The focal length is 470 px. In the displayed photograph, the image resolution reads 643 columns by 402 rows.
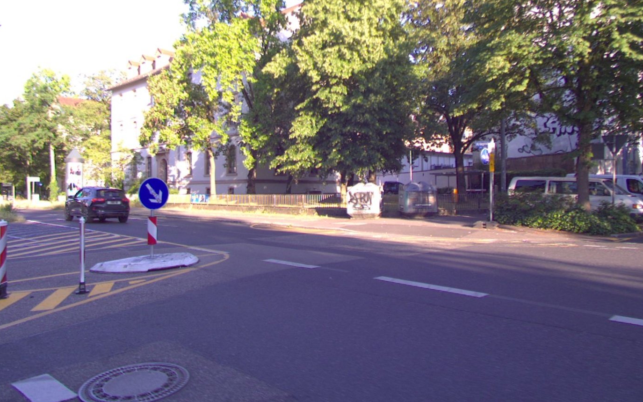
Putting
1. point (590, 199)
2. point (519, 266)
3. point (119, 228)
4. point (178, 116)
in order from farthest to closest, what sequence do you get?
1. point (178, 116)
2. point (119, 228)
3. point (590, 199)
4. point (519, 266)

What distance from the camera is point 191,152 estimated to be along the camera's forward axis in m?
38.0

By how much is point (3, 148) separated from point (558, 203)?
46191mm

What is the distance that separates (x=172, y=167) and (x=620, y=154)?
39410mm

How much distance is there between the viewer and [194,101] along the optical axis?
104ft

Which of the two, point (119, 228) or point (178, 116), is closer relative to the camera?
point (119, 228)

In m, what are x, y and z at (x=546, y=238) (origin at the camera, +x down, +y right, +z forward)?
(1.19, 7.36, 15.52)

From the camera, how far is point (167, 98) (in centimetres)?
3011

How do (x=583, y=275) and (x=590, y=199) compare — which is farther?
(x=590, y=199)

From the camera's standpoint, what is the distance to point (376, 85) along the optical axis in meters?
22.9

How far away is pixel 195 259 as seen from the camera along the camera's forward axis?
34.9 feet

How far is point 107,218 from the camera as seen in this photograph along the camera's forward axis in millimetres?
19587

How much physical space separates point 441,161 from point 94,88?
53024 mm

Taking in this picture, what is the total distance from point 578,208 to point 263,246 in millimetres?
11951

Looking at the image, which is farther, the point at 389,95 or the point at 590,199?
the point at 389,95

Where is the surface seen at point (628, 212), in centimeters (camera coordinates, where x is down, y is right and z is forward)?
(36, 1018, 1571)

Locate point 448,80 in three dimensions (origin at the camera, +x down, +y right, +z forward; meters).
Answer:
(-5.94, 6.44, 23.44)

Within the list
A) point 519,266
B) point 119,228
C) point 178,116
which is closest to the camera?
point 519,266

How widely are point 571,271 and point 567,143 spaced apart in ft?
112

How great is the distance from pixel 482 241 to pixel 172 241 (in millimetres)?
10003

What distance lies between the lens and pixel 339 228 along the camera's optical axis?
20178 mm

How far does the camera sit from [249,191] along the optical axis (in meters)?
39.1

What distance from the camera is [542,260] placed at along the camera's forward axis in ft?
34.7
